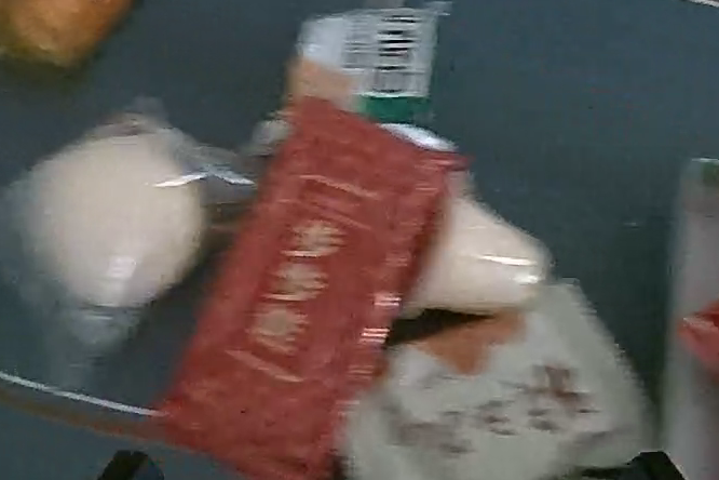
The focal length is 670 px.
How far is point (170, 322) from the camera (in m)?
0.22
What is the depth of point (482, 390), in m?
0.19
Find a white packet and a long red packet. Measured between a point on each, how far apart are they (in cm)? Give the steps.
White packet: pixel (488, 416), depth ~ 18.4 cm
Long red packet: pixel (310, 297), depth ~ 19.5 cm
Offset across the image ~ 6.1 cm
Depth offset = 19.5 - 18.4 = 1.1 cm
Straight-line distance = sqrt(offset across the image**2 + depth offset**2) = sqrt(6.1**2 + 1.1**2) = 6.2 cm
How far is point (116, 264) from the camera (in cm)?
19.2
